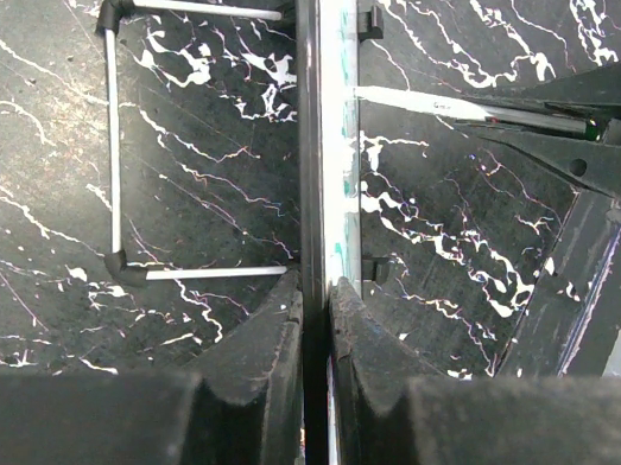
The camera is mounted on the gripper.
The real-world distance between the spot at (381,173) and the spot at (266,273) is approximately 0.107 meters.
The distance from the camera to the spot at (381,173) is 0.356 meters.
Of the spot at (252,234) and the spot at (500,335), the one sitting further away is the spot at (500,335).
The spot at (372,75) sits 0.349 meters from the camera.
